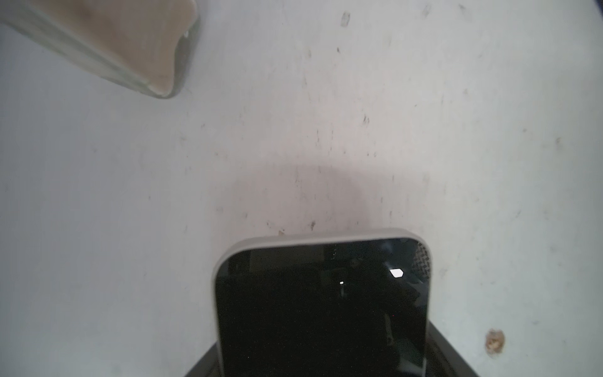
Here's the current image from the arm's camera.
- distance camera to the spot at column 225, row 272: 65 mm.
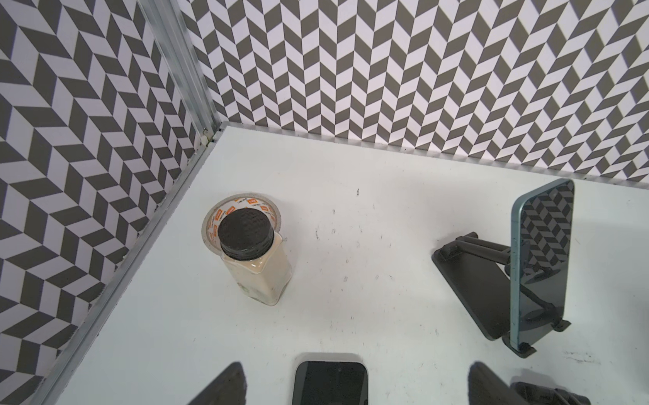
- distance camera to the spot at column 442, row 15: 337 mm.
